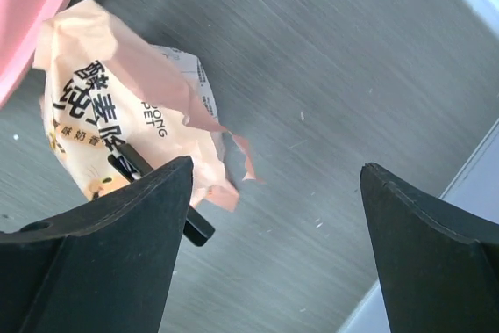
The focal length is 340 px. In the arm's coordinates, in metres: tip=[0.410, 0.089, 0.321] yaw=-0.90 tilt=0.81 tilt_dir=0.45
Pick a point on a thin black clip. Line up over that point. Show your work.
Thin black clip: at (197, 230)
Going straight down, the gripper lands at: (226, 117)
Error right in the picture ≈ -0.035 m
Error up in the picture ≈ -0.072 m
Picture right, in the arm's axes = (cos(yaw), sin(yaw)) = (cos(-0.90), sin(-0.90)) = (0.622, -0.783)
Picture up, in the arm's axes = (-sin(yaw), cos(yaw)) = (0.783, 0.622)
Move = error right × picture right + error up × picture up = -0.035 × (0.622, -0.783) + (-0.072) × (0.783, 0.622) = (-0.078, -0.017) m
Target = tip + move = (0.410, 0.089) + (-0.078, -0.017) = (0.332, 0.072) m
Distance to move = √((-0.078)² + (-0.017)²) = 0.080 m
Lined up before the move (within 0.02 m)? 0.080 ≥ 0.02, so no
